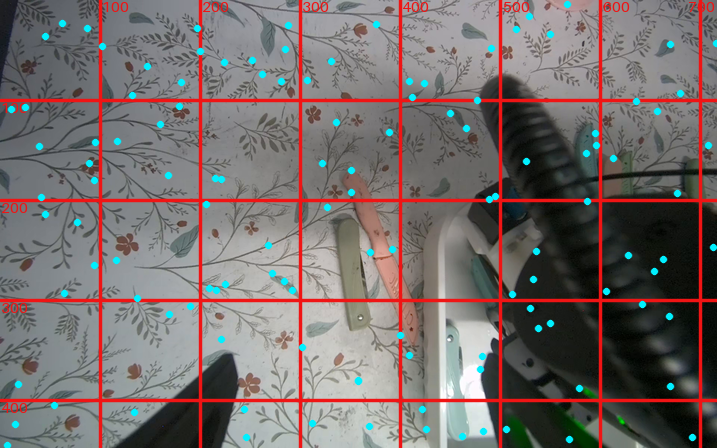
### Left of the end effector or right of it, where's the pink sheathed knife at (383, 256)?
right

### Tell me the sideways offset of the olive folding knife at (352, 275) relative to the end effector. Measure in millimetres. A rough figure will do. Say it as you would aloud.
left five millimetres

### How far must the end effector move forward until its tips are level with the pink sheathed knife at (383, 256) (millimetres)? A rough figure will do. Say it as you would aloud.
one hundred forty-six millimetres

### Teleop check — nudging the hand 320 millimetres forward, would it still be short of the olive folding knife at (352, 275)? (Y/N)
N

